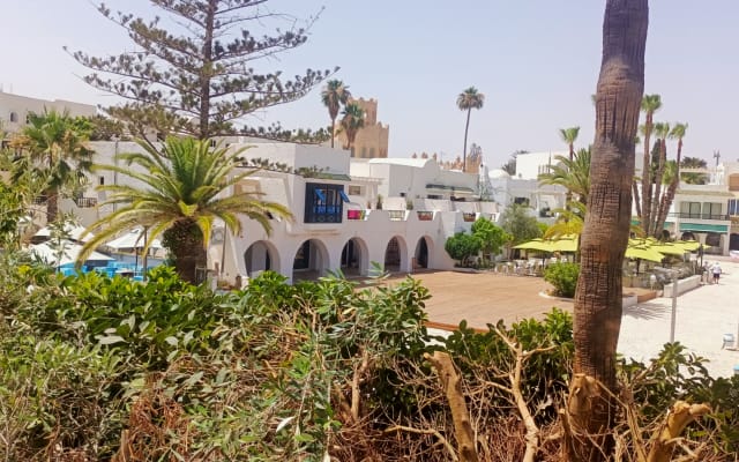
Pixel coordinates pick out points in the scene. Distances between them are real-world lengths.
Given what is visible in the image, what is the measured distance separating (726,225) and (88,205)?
45252 mm

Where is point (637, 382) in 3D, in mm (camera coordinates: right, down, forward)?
(1729, 978, 3986)

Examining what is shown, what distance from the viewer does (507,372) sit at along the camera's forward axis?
4.02m

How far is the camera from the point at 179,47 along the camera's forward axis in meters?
19.0

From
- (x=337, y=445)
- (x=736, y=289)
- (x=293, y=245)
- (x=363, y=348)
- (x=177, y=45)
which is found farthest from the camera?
(x=736, y=289)

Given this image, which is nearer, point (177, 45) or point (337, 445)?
point (337, 445)

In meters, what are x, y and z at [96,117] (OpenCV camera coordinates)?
(-8.23, -3.43, 18.66)

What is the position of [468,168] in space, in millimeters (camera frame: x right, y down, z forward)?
(9730, -6202, 61000)

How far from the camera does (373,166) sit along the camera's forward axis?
3441cm

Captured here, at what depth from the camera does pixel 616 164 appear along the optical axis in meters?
3.67

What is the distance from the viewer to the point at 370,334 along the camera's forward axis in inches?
164

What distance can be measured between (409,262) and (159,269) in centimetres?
2317

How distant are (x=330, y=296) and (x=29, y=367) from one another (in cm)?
196

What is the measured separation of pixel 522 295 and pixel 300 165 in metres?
9.57

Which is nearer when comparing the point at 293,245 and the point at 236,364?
the point at 236,364

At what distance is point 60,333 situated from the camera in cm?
420

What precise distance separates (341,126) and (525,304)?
2804 cm

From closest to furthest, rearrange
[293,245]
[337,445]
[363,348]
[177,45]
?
[337,445]
[363,348]
[177,45]
[293,245]

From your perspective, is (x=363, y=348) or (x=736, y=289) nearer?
(x=363, y=348)

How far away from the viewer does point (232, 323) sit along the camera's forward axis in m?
4.67

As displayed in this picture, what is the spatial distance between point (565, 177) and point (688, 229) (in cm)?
3100

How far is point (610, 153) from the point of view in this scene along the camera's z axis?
12.1 feet

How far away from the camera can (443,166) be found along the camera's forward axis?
2071 inches
